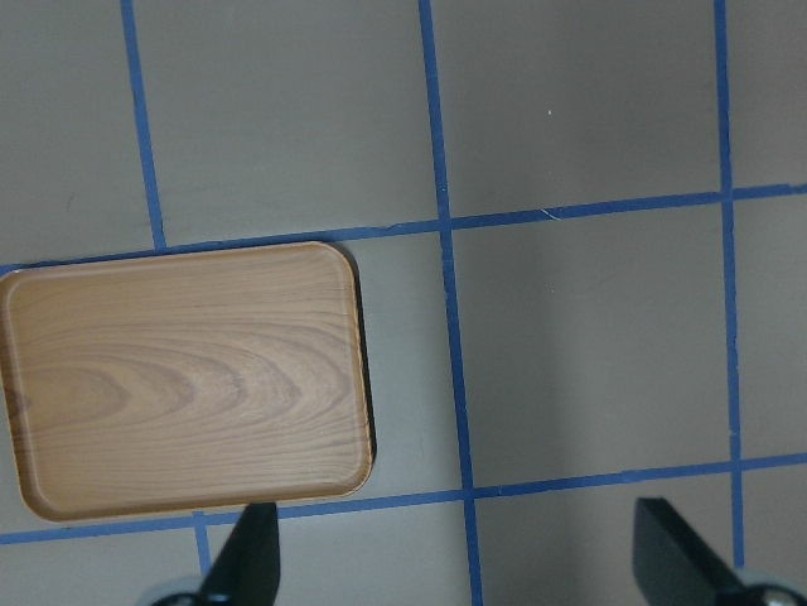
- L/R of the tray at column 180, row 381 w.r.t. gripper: left
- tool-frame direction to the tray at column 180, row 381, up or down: down
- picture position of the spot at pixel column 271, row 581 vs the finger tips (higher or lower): lower
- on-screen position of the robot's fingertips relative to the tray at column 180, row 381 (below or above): below
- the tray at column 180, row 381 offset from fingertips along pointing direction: 34.6 cm
